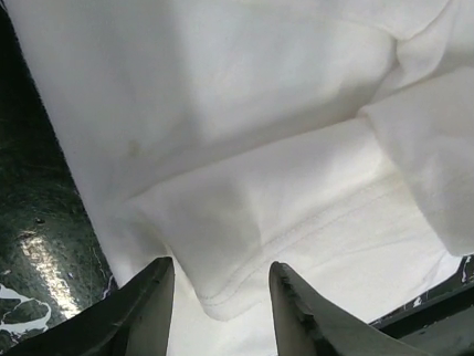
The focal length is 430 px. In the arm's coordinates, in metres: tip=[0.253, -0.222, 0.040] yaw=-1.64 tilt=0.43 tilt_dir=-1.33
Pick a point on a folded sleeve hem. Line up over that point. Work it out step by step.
Folded sleeve hem: at (237, 276)
Spot straight below the gripper: (217, 262)
Gap right in the picture: about 0.007 m
Gap up in the picture: about -0.009 m
Picture right, in the arm's axes = (cos(yaw), sin(yaw)) = (cos(-1.64), sin(-1.64)) = (-0.069, -0.998)
Picture up, in the arm's axes = (-sin(yaw), cos(yaw)) = (0.998, -0.069)
Move = gap right * picture right + gap up * picture up = 0.007 * (-0.069, -0.998) + (-0.009) * (0.998, -0.069) = (-0.009, -0.006) m
Goal = tip + move = (0.253, -0.222) + (-0.009, -0.006) = (0.244, -0.228) m
Distance to move = sqrt((-0.009)^2 + (-0.006)^2) = 0.011 m
Lined up before the move (within 0.02 m)? 0.011 < 0.02, so yes
